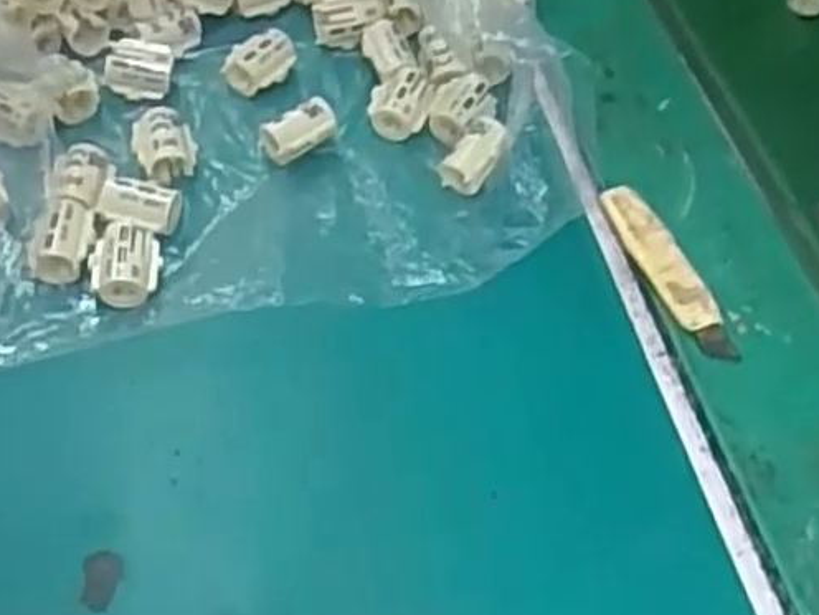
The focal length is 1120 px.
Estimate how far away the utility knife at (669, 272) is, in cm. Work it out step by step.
Opposite edges: (610, 188), (728, 359)
Actual span across the line of sight: about 6.0 cm
Span in pixels = sqrt((728 - 610)^2 + (359 - 188)^2) = 208 px
Depth = focal length * actual span / span in pixels = 1120 * 6.0 / 208 = 32.3 cm
